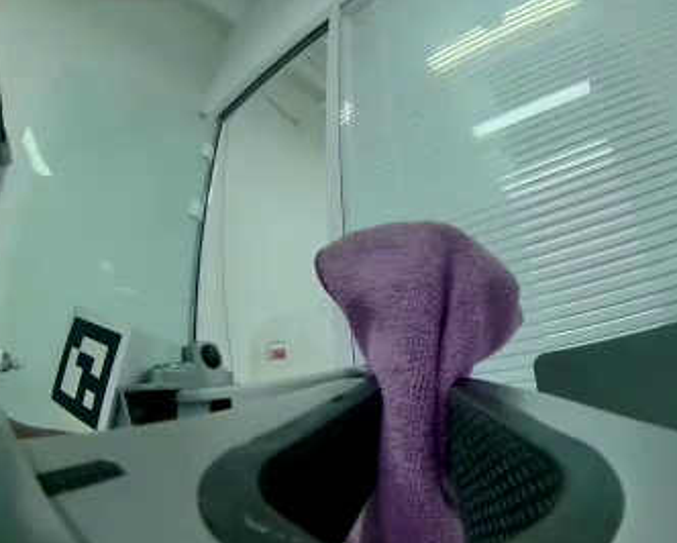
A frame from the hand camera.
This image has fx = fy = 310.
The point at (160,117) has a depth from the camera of 1.4 meters.
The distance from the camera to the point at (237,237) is 1.8 meters.
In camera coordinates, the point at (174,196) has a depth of 1.4 meters.
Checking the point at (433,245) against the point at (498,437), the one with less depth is the point at (498,437).
